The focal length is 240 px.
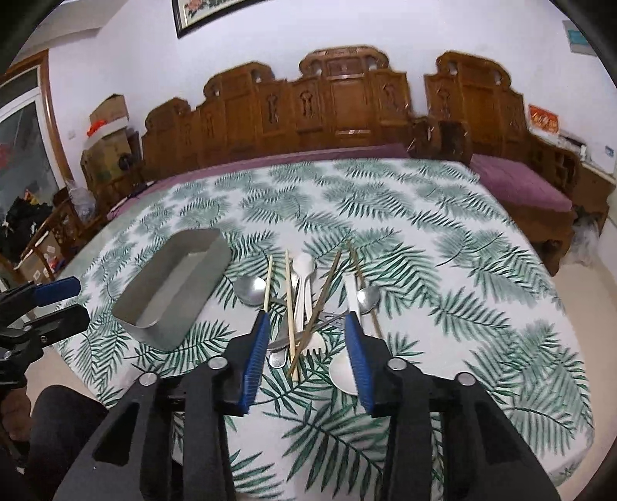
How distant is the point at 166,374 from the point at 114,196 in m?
1.931

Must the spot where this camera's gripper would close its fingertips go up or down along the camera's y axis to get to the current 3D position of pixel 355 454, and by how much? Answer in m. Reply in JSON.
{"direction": "down", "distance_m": 0.127}

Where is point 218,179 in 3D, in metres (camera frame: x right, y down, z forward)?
(-0.327, -0.299, 0.798)

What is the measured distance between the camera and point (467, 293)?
0.822 ft

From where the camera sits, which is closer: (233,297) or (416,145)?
(233,297)

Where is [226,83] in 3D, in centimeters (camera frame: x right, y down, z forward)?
(-53.5, -117.0, 118.9)

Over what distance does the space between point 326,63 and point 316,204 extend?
1.151 m

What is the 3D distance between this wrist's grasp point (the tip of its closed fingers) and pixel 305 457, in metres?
0.134

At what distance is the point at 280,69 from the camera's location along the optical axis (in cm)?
110.5

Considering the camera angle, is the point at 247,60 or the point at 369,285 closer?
the point at 369,285

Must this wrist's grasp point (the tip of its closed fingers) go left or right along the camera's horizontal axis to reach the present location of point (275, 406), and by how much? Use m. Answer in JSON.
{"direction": "left", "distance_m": 0.031}

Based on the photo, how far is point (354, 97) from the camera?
109.3cm

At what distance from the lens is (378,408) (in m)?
0.062

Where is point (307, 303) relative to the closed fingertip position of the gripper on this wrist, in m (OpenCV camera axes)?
(-0.001, 0.015, 0.149)

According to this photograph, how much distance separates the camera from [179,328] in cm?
26.2

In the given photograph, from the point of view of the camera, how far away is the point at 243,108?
49.83 inches

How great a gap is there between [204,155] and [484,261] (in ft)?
5.673

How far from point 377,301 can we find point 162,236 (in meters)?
0.525

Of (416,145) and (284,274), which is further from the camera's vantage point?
(416,145)

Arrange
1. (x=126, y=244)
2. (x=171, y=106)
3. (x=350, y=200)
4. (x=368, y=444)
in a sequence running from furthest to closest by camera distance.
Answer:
(x=171, y=106) > (x=126, y=244) > (x=350, y=200) > (x=368, y=444)

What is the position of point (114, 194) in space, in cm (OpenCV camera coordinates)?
(-156.1, -52.9, 139.8)

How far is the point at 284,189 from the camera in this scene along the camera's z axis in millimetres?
586

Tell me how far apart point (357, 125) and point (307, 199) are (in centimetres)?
94.1

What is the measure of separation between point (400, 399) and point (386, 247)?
0.310 metres

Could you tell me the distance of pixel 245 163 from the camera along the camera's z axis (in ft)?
4.361

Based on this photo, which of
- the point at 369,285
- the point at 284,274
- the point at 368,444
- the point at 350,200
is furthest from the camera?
the point at 350,200

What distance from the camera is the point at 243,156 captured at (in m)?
1.412
